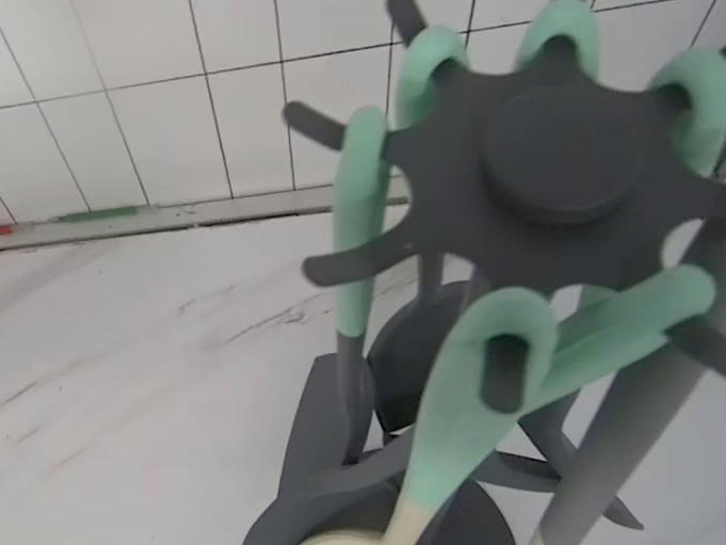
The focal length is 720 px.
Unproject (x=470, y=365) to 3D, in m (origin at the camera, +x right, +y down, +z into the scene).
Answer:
(0.018, 0.016, 0.146)

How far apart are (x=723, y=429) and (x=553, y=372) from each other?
17.72 inches

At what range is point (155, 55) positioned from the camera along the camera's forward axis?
0.498 metres

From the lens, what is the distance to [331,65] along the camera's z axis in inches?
21.17

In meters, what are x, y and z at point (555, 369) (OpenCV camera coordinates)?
(0.034, 0.017, 0.152)

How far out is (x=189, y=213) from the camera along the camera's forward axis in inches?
25.06

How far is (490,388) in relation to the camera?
0.139 m

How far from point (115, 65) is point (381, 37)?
192mm

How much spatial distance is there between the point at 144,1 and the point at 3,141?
185 mm

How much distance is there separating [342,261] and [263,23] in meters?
0.393

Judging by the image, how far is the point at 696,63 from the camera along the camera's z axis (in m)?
0.159

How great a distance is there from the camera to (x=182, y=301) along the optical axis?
58.5cm

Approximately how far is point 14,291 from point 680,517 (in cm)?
51.5

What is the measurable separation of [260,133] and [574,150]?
46.1cm

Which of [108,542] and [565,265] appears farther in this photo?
[108,542]

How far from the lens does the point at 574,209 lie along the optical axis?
0.145 meters

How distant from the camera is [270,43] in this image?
0.509 meters

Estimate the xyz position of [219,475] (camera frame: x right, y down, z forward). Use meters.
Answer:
(-0.108, 0.139, 0.522)

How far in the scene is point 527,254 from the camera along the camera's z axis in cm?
14.7
